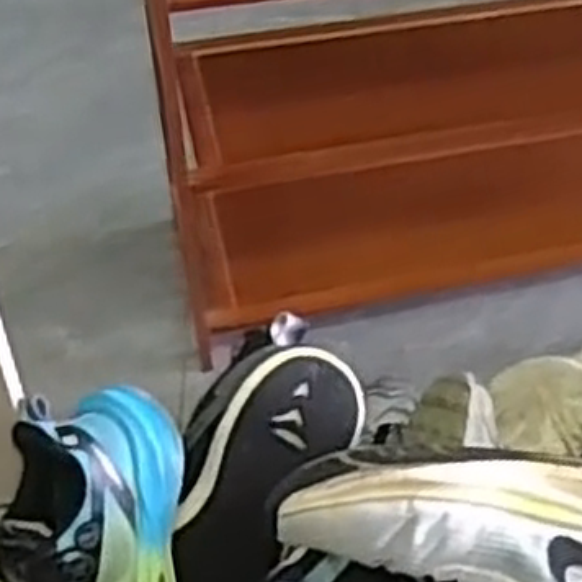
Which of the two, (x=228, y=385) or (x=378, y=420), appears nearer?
(x=228, y=385)

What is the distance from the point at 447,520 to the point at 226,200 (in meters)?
0.579

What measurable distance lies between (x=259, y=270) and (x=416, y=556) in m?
0.566

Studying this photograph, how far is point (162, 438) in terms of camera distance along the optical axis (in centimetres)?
82.3

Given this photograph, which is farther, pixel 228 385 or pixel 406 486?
pixel 228 385

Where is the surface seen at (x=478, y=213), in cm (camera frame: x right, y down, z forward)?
(20.6, -8.5, 123.9)

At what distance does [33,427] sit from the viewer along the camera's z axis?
78.8 cm

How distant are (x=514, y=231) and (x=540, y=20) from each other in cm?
23.4

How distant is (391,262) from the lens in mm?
1246

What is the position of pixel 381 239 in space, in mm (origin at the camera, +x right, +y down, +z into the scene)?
(99, -56, 1238)

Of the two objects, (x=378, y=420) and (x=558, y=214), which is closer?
(x=378, y=420)

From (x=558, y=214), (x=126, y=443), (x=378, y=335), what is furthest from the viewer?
(x=558, y=214)

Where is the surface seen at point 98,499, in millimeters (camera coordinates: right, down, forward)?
(-125, 136, 795)

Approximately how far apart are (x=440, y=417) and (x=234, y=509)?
6.51 inches

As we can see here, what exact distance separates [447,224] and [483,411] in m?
0.415

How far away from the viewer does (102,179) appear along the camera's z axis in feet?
4.270

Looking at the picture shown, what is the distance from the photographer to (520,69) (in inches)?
46.92

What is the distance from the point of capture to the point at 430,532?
26.61 inches

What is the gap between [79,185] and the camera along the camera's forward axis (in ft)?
4.209

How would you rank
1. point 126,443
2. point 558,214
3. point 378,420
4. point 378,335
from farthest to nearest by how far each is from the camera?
point 558,214 > point 378,335 > point 378,420 > point 126,443

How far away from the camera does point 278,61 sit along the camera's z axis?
1.178 m

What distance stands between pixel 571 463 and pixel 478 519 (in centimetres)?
7.6

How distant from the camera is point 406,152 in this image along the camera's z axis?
1.219 m
